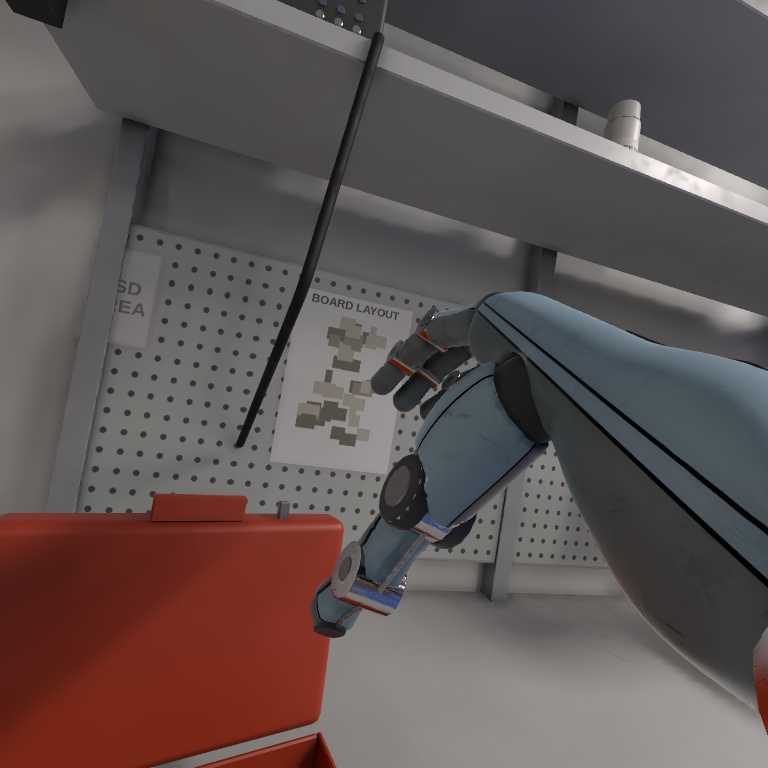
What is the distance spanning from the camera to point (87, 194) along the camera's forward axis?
609 millimetres

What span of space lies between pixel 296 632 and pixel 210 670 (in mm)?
60

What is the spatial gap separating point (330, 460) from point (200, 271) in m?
0.36

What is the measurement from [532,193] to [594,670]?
713 millimetres

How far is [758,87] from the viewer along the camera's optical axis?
2.285ft

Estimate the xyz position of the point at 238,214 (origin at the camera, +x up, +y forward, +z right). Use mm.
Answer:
(283, 669, -243)

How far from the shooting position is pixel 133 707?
0.817ft

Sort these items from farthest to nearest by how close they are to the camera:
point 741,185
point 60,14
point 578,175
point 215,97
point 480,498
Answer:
point 741,185 → point 578,175 → point 215,97 → point 60,14 → point 480,498

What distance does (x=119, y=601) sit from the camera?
9.75 inches

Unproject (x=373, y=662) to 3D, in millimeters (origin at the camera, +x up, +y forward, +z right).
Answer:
(-365, 526, -14)

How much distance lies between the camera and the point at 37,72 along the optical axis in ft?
1.94

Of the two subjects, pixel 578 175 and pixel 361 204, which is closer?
pixel 578 175

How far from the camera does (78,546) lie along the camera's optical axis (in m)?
0.24

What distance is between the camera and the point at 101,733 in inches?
9.47

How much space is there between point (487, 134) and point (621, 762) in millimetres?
727

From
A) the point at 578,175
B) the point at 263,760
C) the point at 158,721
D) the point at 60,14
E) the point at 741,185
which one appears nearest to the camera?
the point at 158,721

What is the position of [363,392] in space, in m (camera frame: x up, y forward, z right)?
(-0.015, 0.688, -0.035)

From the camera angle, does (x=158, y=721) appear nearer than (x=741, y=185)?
Yes

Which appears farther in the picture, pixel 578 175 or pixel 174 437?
pixel 174 437

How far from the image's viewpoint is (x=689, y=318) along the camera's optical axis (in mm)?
948

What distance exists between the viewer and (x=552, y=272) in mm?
789

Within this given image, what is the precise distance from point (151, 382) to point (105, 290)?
0.14 metres

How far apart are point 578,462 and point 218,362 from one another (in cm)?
62.8
